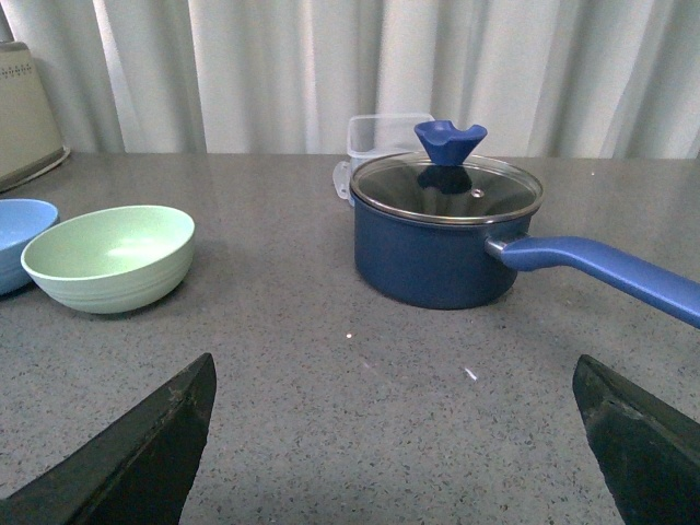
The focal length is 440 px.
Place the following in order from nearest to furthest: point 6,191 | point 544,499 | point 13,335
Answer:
point 544,499, point 13,335, point 6,191

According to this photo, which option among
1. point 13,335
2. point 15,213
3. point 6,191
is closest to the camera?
point 13,335

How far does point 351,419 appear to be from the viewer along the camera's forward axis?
27.8 centimetres

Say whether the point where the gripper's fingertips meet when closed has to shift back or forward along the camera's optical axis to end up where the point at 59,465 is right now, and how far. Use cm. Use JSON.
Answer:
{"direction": "back", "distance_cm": 3.5}

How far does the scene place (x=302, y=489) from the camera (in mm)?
238

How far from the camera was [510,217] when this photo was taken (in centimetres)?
33.2

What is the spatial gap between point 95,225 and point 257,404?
26.1cm

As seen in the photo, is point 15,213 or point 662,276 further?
point 15,213

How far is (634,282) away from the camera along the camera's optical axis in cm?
24.5

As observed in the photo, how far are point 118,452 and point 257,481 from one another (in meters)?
0.197

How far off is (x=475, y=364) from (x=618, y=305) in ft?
0.539

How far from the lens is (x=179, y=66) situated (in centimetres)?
74.5

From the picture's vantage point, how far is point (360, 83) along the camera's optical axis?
727 mm

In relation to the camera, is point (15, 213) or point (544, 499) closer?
point (544, 499)

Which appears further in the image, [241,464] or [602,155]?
[602,155]

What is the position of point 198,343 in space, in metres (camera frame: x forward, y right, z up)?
(0.341, -0.119, -0.060)

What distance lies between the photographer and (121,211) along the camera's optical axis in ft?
1.404

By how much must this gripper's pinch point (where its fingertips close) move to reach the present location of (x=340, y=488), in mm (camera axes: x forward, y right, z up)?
(138, -13, -99)

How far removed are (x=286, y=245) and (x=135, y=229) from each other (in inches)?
6.03

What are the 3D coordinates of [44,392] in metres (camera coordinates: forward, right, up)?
(0.299, -0.212, -0.086)

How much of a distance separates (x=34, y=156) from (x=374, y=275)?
621 mm

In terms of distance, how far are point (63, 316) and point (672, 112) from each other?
0.945 meters

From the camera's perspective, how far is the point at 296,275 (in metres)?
0.430

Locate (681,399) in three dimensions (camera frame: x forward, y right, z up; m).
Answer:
(0.293, 0.226, -0.090)

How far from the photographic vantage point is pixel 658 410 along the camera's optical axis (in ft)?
0.259

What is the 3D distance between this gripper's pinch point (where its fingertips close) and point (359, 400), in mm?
203

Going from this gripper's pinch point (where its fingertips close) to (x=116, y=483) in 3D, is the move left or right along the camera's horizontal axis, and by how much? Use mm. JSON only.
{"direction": "left", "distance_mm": 43}
